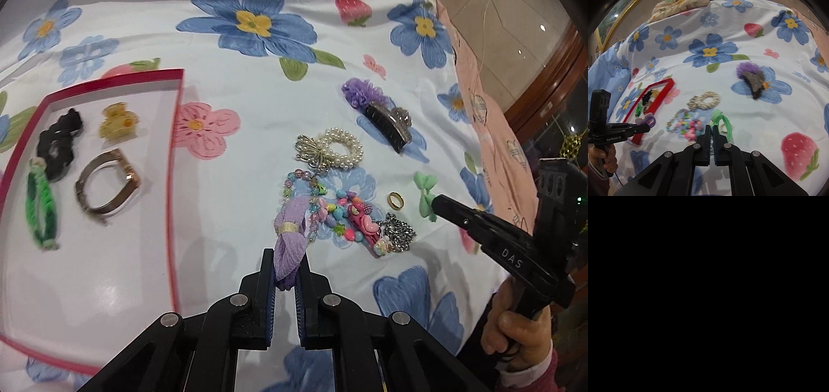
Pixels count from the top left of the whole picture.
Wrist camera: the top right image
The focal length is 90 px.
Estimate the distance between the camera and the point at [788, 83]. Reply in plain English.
Roughly 20 cm.
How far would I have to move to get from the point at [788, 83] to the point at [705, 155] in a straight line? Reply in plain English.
~30 cm
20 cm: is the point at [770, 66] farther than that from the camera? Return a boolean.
true
